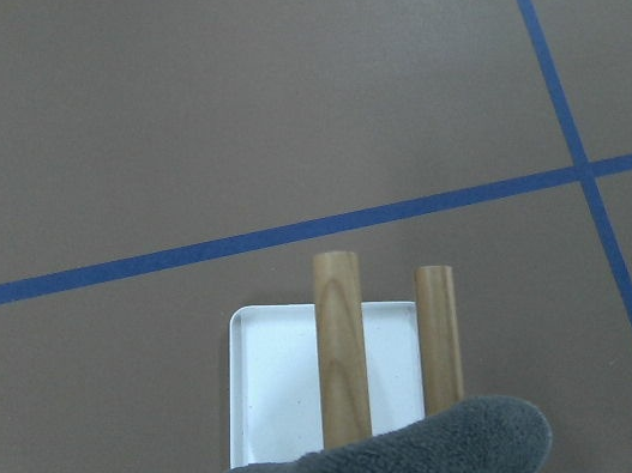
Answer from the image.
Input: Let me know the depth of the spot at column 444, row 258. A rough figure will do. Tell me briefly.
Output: Roughly 31 centimetres from the viewpoint.
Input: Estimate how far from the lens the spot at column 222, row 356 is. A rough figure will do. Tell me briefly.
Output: The camera is 28 centimetres from the spot at column 222, row 356.
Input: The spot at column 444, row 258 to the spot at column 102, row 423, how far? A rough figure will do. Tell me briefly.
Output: About 20 centimetres apart.
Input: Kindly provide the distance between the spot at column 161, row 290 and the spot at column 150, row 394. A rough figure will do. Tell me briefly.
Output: It's about 5 centimetres.
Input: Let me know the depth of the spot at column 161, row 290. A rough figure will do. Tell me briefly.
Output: The depth is 29 centimetres.
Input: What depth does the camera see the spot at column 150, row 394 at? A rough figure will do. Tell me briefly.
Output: It's about 28 centimetres away.
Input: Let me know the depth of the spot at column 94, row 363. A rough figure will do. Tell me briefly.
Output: The camera is 27 centimetres from the spot at column 94, row 363.
